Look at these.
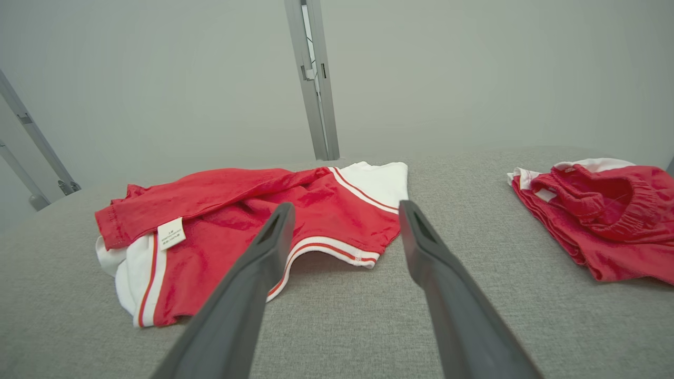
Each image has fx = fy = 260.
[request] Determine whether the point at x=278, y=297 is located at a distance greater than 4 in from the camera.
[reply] yep
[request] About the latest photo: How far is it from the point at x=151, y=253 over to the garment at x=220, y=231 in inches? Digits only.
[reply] 3
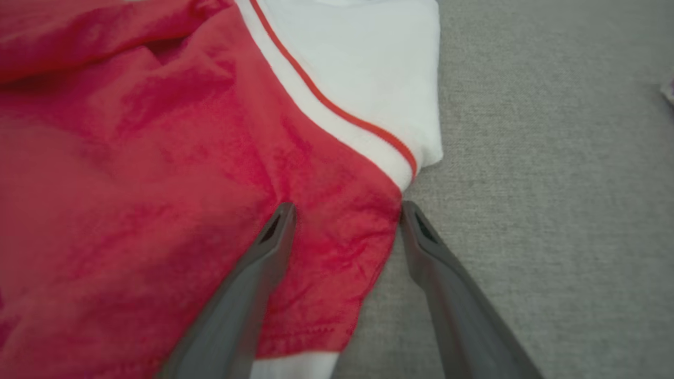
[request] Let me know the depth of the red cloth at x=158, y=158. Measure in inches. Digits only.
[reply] 4
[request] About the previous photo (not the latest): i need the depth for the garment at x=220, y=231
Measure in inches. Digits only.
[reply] 11
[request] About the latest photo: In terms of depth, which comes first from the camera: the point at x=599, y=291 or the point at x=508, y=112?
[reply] point at x=599, y=291
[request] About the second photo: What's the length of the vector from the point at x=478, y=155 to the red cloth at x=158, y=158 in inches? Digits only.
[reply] 5
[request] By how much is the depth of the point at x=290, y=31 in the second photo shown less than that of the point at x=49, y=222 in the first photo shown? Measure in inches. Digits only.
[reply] 10
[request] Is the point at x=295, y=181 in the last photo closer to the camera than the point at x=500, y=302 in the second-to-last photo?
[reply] yep
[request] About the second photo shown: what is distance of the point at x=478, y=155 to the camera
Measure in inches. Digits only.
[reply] 4
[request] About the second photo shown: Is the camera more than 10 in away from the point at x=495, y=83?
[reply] nope
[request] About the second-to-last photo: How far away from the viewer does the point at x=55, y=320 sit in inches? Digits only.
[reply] 9
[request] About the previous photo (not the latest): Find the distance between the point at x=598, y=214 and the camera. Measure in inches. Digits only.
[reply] 9
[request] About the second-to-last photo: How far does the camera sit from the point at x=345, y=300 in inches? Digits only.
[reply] 8
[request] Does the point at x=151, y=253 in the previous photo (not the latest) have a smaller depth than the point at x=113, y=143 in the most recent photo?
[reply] nope
